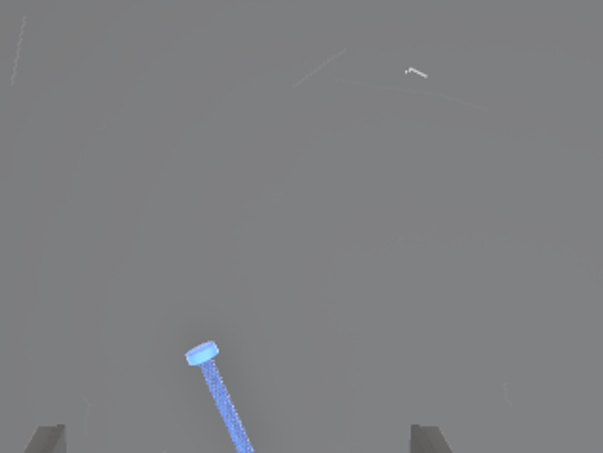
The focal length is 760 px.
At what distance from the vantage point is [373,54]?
0.600 ft

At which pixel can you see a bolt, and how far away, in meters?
(223, 400), 0.183 meters

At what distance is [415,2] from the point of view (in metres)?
0.18

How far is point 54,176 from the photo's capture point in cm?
18.3

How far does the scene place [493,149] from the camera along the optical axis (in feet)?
0.61

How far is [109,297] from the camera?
0.608 ft

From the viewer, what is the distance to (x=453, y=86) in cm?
18.4

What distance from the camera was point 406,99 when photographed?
0.18m
